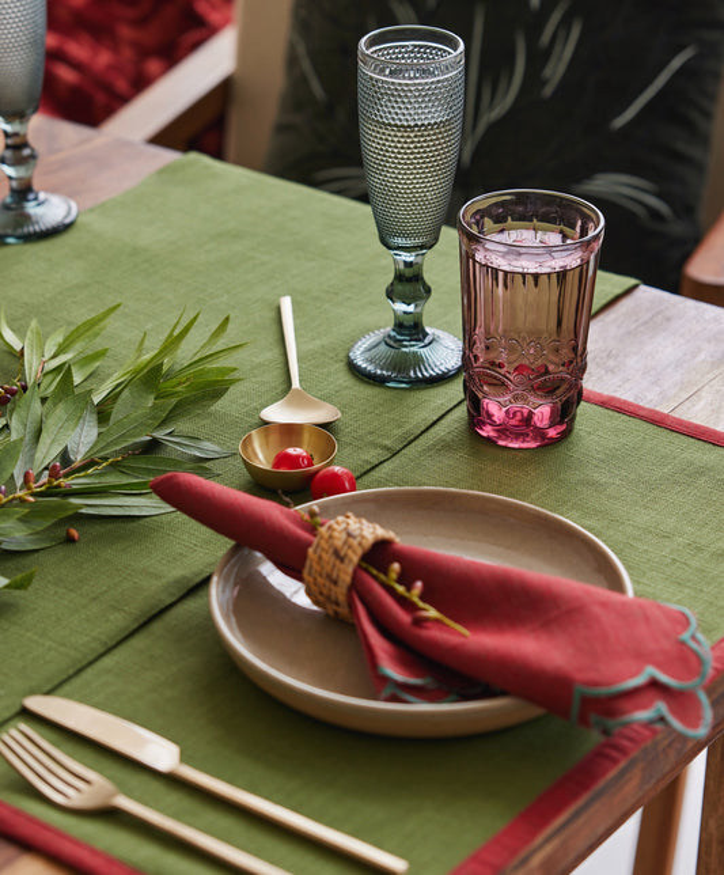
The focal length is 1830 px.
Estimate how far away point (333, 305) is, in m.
1.20
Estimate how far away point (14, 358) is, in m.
1.13
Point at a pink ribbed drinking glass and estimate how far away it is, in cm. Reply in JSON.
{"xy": [526, 313], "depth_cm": 99.2}
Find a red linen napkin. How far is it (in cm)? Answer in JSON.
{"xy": [501, 624], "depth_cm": 82.2}
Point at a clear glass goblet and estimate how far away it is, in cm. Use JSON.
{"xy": [409, 186], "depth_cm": 105.7}
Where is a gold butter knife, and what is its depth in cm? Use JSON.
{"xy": [208, 783], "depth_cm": 78.2}
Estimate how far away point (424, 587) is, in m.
0.85
